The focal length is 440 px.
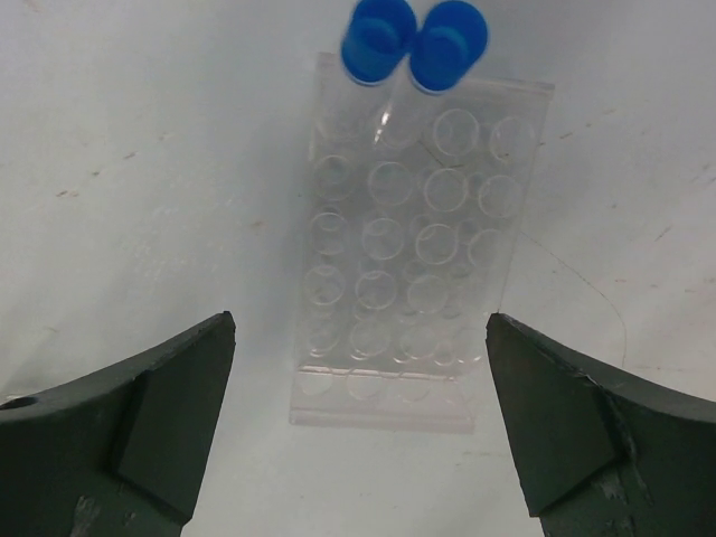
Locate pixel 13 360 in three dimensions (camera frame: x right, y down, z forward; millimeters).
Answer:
(-158, 40, 195)

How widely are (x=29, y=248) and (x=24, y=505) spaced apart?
0.509 ft

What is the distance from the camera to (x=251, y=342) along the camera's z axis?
0.197 meters

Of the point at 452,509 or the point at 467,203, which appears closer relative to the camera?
the point at 467,203

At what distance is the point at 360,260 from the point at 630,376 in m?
0.116

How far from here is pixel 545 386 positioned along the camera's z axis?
101mm

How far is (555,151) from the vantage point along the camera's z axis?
0.578ft

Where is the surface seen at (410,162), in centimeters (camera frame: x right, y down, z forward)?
(1.9, -4.3, 17.5)

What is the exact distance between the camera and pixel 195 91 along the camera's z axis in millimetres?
163

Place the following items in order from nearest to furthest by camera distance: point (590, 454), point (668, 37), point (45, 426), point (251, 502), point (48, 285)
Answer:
1. point (45, 426)
2. point (590, 454)
3. point (668, 37)
4. point (48, 285)
5. point (251, 502)

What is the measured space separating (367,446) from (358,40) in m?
0.190

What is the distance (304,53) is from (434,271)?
0.330 feet

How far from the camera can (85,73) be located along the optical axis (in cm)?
15.9

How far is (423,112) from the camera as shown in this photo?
0.169 metres

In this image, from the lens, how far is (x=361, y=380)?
20.6 centimetres

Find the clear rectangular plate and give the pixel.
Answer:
(414, 246)

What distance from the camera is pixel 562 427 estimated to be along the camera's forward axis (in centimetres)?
9.2

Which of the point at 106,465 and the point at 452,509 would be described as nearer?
the point at 106,465
